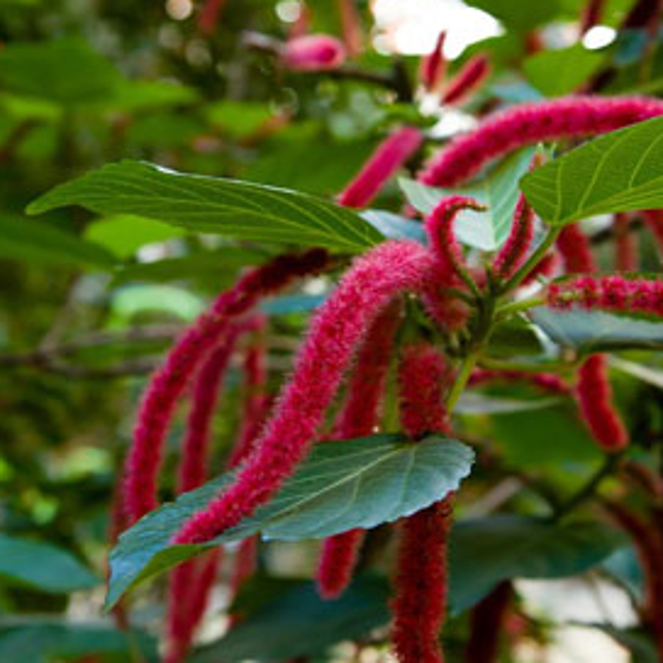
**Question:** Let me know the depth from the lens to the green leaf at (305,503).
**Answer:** 59 centimeters.

